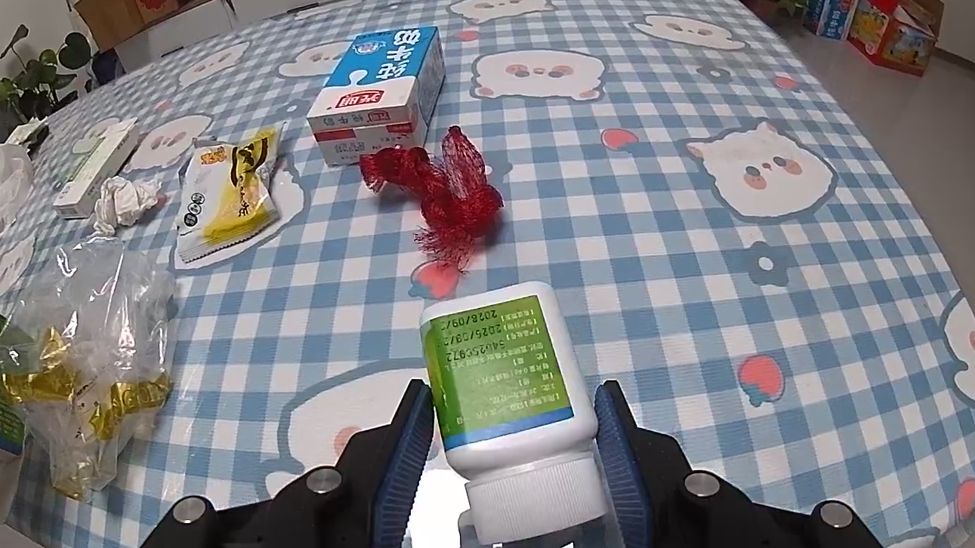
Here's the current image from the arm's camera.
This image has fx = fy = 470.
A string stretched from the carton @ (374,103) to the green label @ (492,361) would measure 19.2 cm.
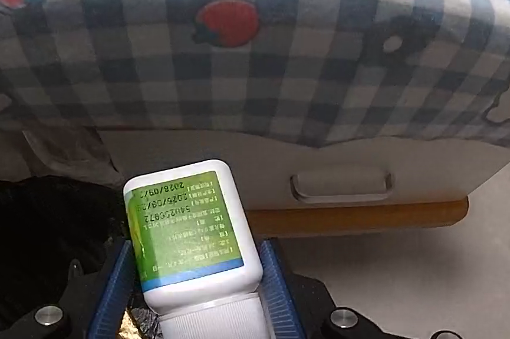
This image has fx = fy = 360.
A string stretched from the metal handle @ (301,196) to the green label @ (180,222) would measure 20.8 cm.
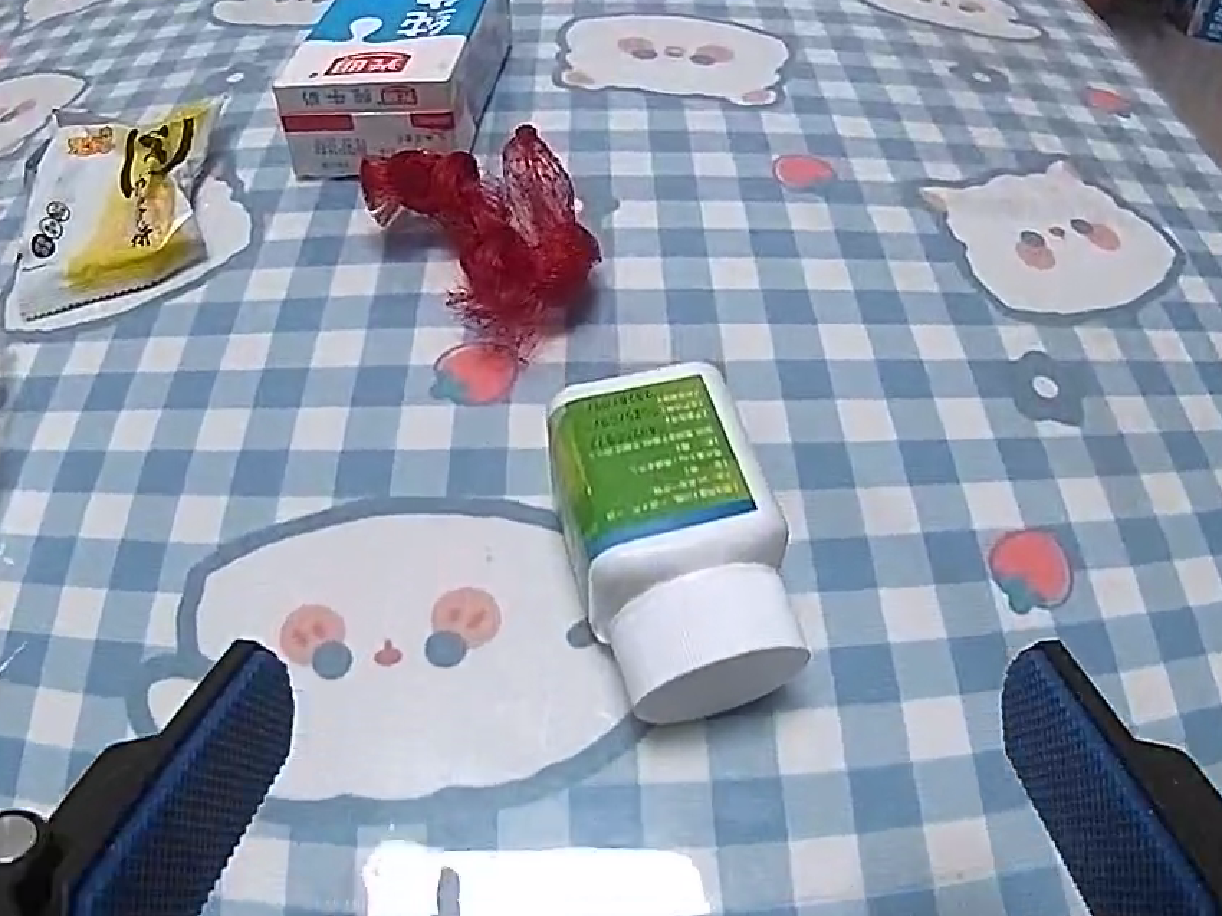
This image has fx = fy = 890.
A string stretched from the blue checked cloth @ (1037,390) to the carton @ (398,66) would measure 23.1 cm.
